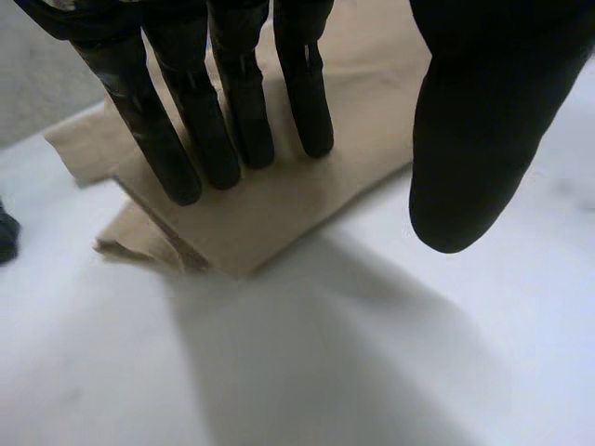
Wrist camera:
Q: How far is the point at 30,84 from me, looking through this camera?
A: 56.5 cm
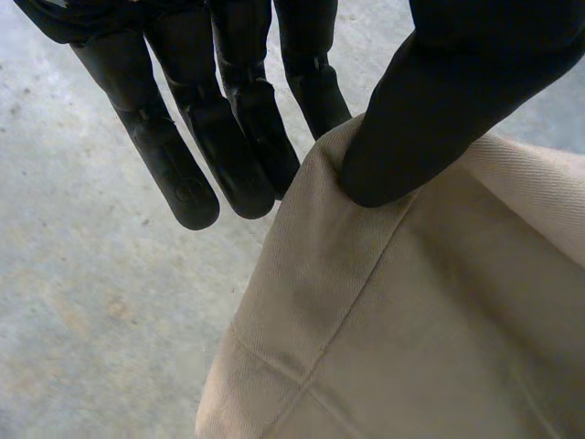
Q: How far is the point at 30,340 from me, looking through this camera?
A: 51.4 cm
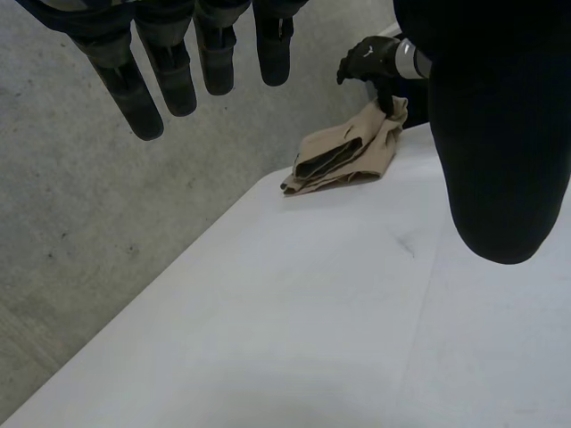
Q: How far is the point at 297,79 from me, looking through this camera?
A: 120.5 cm
